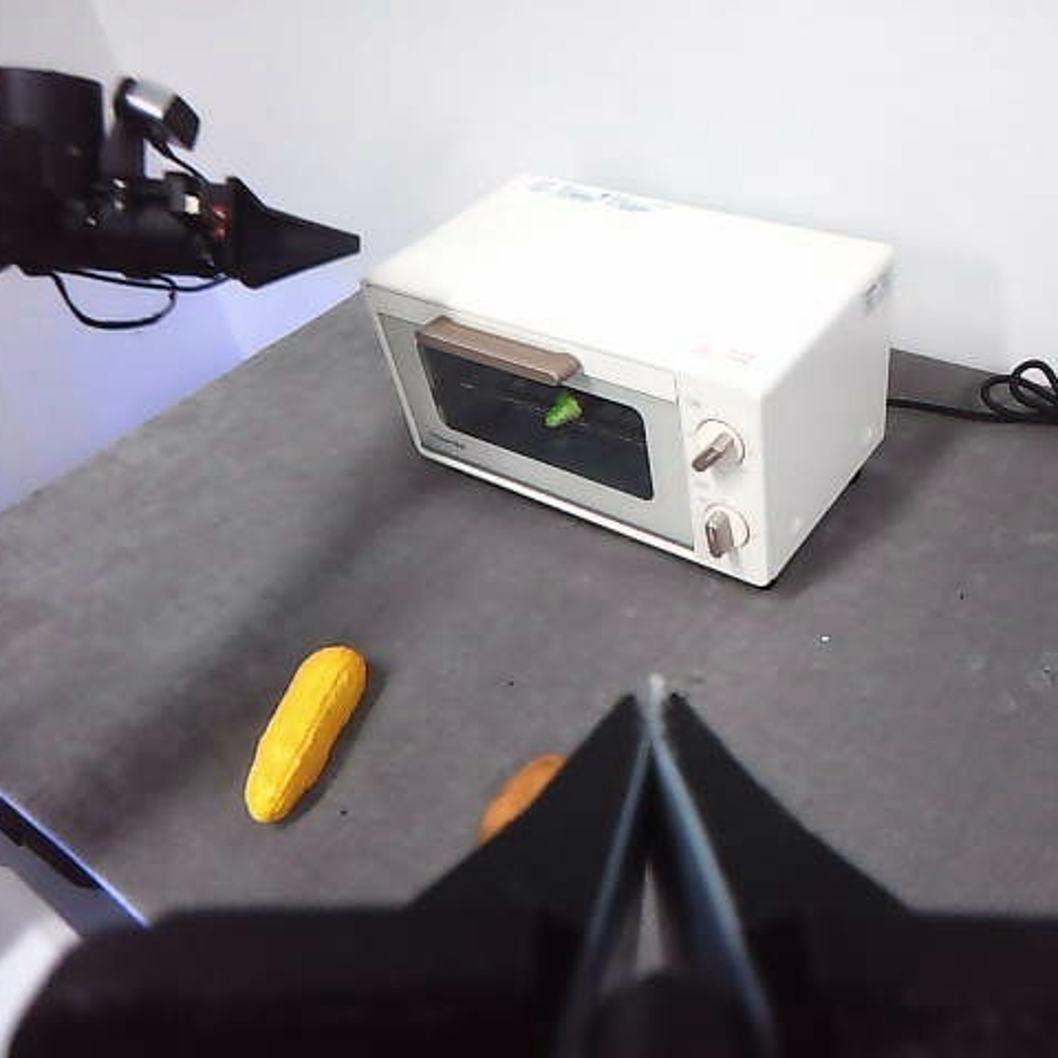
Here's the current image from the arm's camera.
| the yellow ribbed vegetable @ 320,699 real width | 0.04 metres |
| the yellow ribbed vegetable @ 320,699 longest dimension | 0.13 metres |
